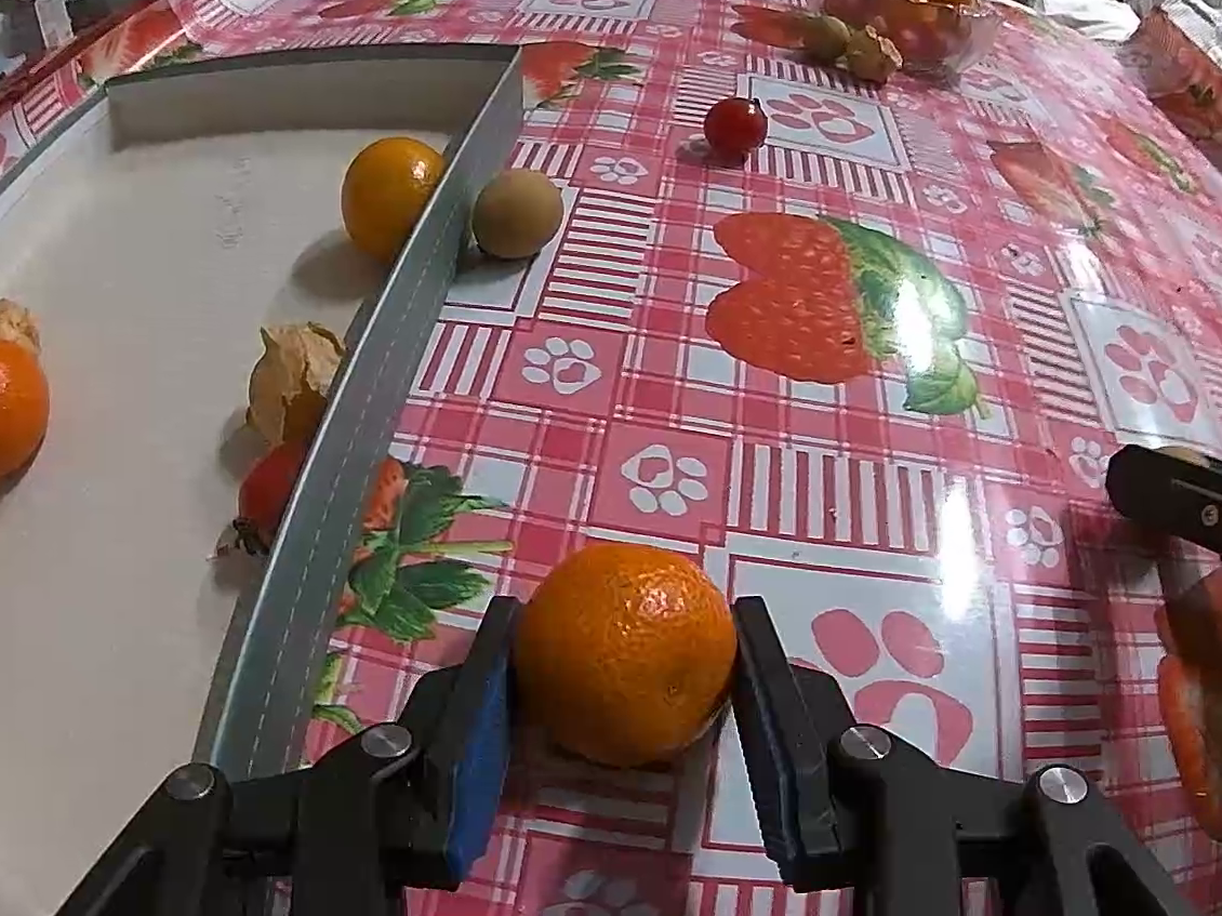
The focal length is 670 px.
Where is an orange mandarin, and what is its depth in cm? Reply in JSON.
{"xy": [628, 674], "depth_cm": 9.4}
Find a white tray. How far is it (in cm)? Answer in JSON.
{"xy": [394, 332], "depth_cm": 13.8}
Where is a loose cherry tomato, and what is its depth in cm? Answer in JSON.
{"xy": [735, 122], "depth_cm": 22.0}
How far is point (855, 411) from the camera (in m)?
0.167
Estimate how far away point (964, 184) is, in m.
0.245
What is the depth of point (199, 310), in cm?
16.8
